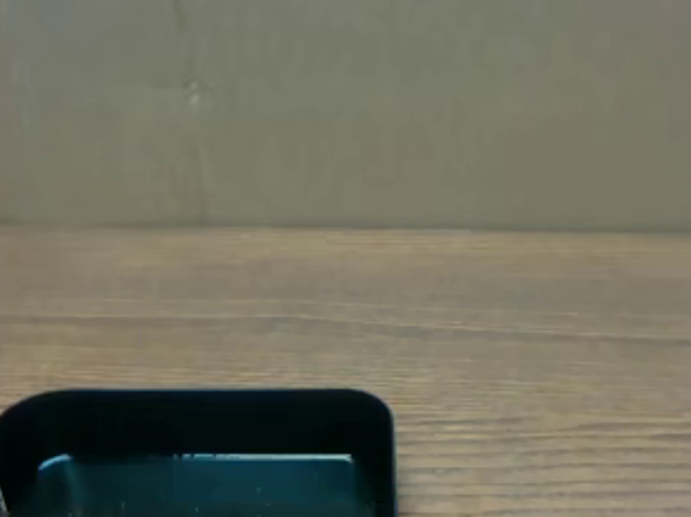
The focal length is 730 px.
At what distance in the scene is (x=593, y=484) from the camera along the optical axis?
34.9 cm

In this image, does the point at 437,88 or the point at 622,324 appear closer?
the point at 622,324

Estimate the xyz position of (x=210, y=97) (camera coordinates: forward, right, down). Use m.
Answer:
(0.597, -0.110, -0.131)

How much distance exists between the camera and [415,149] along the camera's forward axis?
23.83 inches

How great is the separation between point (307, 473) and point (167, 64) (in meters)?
0.369

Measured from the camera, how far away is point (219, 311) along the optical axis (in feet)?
1.682

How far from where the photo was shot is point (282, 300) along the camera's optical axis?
523 mm

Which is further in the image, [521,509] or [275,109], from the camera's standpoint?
[275,109]

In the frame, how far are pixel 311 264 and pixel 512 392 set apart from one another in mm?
212

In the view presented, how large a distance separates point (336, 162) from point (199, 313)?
0.185 metres

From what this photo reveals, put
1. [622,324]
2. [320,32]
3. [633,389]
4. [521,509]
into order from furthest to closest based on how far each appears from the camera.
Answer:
[320,32]
[622,324]
[633,389]
[521,509]

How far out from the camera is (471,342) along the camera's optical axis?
0.467 m

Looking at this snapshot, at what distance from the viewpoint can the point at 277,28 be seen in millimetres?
567

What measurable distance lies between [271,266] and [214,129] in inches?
5.11

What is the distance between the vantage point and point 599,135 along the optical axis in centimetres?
58.9

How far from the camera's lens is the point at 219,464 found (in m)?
0.363

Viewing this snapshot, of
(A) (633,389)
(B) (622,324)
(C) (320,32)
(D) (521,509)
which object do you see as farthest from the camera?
(C) (320,32)

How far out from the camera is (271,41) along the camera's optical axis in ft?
1.880

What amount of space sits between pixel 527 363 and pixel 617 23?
0.919ft

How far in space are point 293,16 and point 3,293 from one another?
303 millimetres

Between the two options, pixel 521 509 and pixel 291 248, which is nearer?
pixel 521 509

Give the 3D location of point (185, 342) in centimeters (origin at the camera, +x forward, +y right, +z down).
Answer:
(47.7, -10.4, 5.5)

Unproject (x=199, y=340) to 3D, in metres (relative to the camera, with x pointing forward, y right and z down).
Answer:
(0.479, -0.095, 0.054)
